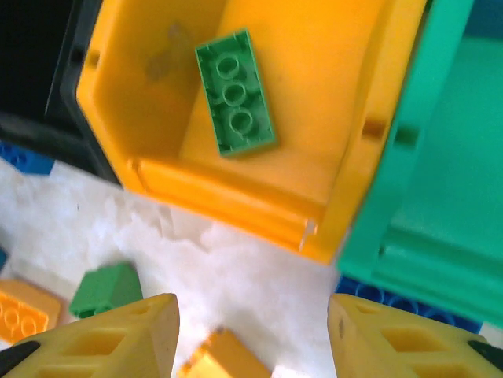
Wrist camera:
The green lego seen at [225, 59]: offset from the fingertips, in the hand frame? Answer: 0.6 inches to the left / 2.5 inches up / 4.6 inches forward.
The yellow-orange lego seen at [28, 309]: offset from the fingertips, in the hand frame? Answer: 6.0 inches to the left / 3.5 inches down / 3.3 inches forward.
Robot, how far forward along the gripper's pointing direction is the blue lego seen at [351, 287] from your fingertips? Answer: 2.1 inches.
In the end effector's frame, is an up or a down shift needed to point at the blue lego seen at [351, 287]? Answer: Down.
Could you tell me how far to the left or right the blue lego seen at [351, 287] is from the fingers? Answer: 2.0 inches to the right.
